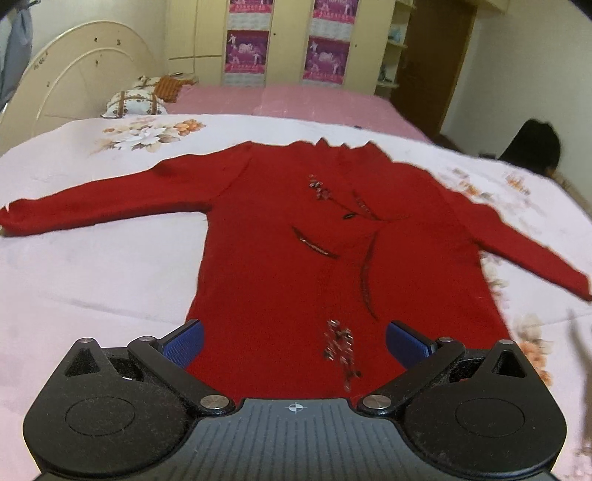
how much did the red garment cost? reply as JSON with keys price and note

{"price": null, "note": "can't tell the price from the photo"}

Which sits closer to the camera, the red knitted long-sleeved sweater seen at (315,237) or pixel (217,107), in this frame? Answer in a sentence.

Looking at the red knitted long-sleeved sweater seen at (315,237) and pixel (217,107), the camera sits closer to the red knitted long-sleeved sweater seen at (315,237).

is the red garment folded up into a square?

No, it's laid out with both sleeves spread to the sides.

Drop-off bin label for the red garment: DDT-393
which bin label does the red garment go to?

DDT-393

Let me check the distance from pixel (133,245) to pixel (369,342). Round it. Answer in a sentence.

In the real scene, pixel (133,245) and pixel (369,342) are separated by 0.26 m, point to point.

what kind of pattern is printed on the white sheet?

It has a floral print, with flowers in orange and pale tones.

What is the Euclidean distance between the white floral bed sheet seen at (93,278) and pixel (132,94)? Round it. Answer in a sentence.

The estimated distance from pixel (132,94) to the white floral bed sheet seen at (93,278) is 1.44 m.

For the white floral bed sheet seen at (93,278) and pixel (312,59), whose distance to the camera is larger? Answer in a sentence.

Between the white floral bed sheet seen at (93,278) and pixel (312,59), the greater distance from the camera belongs to pixel (312,59).

